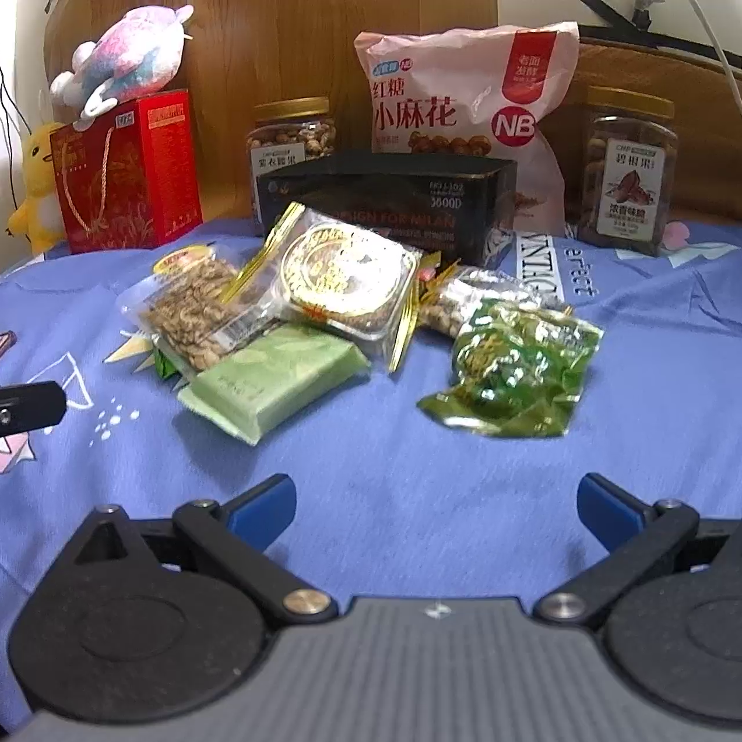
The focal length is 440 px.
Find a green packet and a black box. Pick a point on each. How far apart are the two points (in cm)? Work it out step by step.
Green packet: pixel (519, 364), depth ≈ 21.2 cm
Black box: pixel (447, 203), depth ≈ 28.1 cm
Difference across the image ≈ 11.5 cm
Depth difference = 28.1 - 21.2 = 6.9 cm
Distance = √(difference across the image² + depth difference²) = √(11.5² + 6.9²) = 13.4 cm
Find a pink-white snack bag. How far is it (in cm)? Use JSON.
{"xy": [457, 90], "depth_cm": 36.6}
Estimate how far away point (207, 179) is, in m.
0.510
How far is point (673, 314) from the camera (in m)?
0.274
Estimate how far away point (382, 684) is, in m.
0.041
